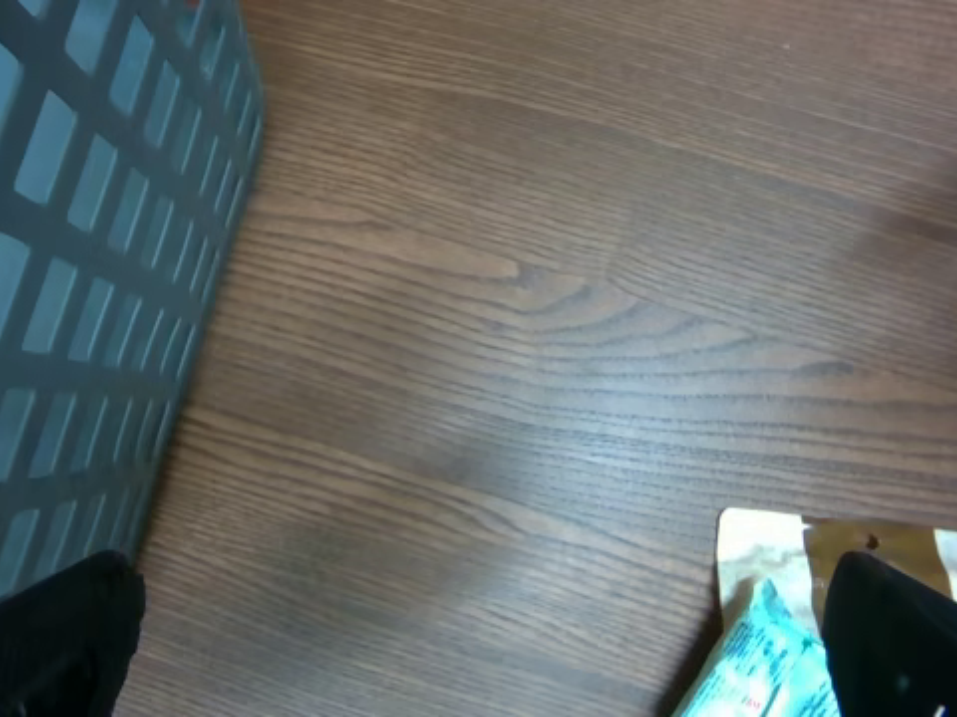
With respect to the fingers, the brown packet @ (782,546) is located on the right.
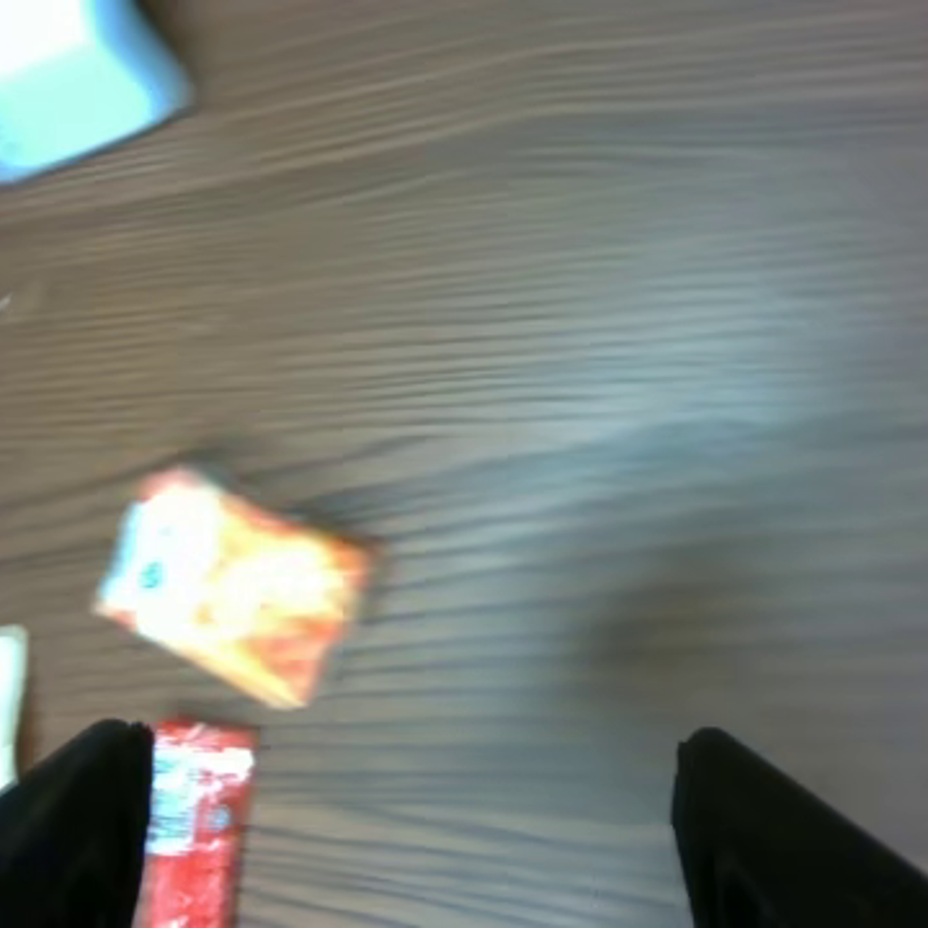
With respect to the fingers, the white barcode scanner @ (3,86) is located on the left.
